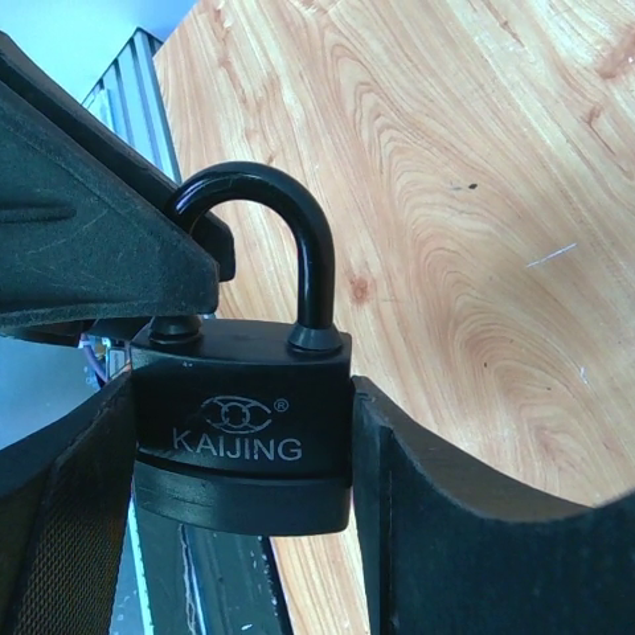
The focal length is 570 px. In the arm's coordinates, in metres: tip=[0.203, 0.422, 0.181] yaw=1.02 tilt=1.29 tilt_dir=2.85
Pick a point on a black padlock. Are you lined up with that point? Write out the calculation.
Black padlock: at (241, 380)
Going straight down, the gripper lands at: (489, 439)
Error right in the image ≈ 0.015 m (measured parallel to the ground, though from here the point appears left of the landing spot)
Error up in the image ≈ -0.003 m
Image right, in the arm's axes = (cos(yaw), sin(yaw)) = (cos(1.02), sin(1.02)) = (0.523, 0.852)
Image up, in the arm's axes = (-sin(yaw), cos(yaw)) = (-0.852, 0.523)
Move = error right × image right + error up × image up = 0.015 × (0.523, 0.852) + (-0.003) × (-0.852, 0.523) = (0.010, 0.011) m
Target = tip + move = (0.203, 0.422) + (0.010, 0.011) = (0.213, 0.433) m
Length of the move = √(0.010² + 0.011²) = 0.015 m
Lined up (within 0.02 m)? 0.015 < 0.02, so yes
